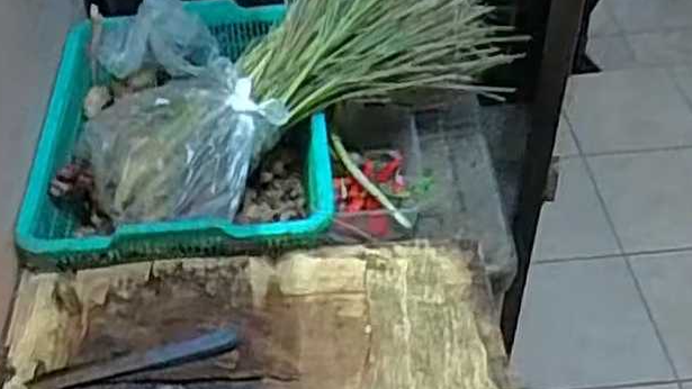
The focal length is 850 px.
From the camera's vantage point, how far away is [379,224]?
88.6cm

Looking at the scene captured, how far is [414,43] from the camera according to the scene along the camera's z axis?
893 mm

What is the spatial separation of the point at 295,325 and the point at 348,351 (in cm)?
5.6

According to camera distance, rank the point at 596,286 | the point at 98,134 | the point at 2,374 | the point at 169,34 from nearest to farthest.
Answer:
1. the point at 2,374
2. the point at 98,134
3. the point at 169,34
4. the point at 596,286

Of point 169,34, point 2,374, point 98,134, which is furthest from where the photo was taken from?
point 169,34

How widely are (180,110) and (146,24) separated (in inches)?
5.75

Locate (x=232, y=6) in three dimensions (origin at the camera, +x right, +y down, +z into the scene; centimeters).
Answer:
(-13.9, -22.9, 102.4)

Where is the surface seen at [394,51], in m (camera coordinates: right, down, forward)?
(0.049, -0.148, 0.882)

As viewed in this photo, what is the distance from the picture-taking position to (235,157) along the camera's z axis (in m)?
0.828

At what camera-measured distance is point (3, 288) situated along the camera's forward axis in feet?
2.476

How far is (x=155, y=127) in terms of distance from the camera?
2.746 feet

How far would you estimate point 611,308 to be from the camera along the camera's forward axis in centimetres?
171.1

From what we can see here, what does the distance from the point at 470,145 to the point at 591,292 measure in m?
0.811

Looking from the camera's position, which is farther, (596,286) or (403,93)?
(596,286)

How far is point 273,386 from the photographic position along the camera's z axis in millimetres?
710

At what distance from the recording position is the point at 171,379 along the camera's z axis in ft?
2.355

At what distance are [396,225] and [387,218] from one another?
15 millimetres

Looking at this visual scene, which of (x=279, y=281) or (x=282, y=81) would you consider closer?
(x=279, y=281)

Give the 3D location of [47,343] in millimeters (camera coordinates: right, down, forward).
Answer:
(-266, 133, 742)

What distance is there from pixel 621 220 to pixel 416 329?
1.104 metres

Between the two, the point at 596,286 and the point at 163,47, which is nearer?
the point at 163,47

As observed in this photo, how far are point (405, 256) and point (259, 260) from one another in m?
0.138

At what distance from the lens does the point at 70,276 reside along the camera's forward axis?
779mm
